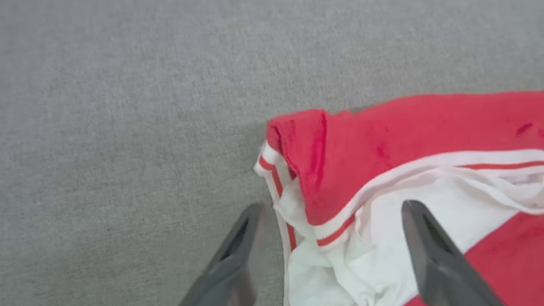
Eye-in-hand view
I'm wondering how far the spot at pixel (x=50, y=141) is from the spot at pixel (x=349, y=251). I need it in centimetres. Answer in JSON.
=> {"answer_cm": 19.8}
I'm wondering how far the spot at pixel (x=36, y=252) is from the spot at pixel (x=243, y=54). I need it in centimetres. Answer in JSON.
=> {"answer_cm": 17.6}
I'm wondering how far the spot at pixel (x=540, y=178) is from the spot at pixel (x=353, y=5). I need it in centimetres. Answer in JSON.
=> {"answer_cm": 18.8}
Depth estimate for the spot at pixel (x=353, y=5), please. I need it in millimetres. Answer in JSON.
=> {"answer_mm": 268}
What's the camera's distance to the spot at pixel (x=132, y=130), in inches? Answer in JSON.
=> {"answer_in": 9.3}
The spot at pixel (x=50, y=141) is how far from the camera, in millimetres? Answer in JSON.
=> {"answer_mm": 238}
